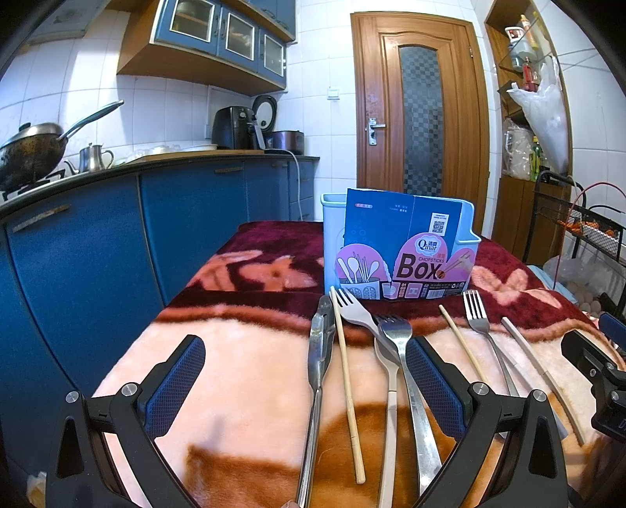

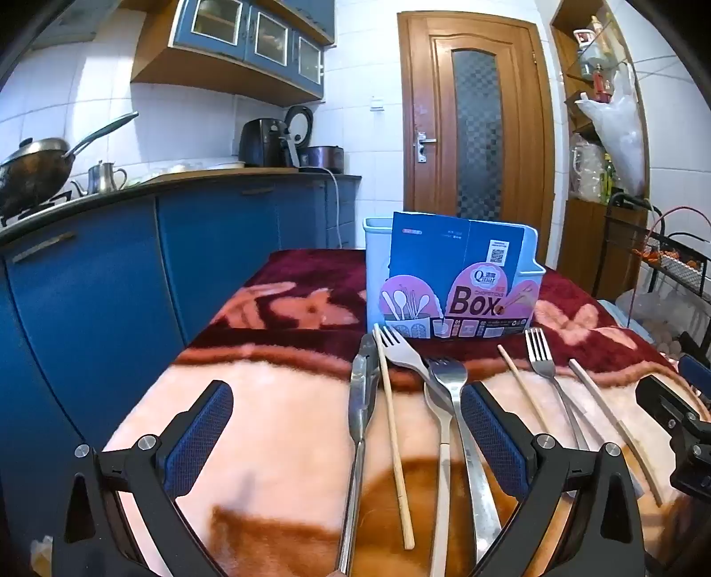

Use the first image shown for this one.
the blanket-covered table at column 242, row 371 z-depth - 16.8 cm
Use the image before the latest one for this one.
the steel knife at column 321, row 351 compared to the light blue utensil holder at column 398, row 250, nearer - The steel knife
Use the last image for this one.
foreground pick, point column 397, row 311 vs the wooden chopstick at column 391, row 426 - The wooden chopstick at column 391, row 426
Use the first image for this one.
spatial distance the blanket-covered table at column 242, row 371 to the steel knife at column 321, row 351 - 6.3 cm
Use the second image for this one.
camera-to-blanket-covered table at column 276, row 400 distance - 18.5 cm
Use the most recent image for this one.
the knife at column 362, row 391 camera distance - 18.2 cm
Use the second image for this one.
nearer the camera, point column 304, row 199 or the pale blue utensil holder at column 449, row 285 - The pale blue utensil holder at column 449, row 285
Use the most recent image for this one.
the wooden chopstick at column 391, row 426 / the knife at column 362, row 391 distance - 3.4 cm
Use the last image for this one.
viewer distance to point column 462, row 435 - 14.2 cm
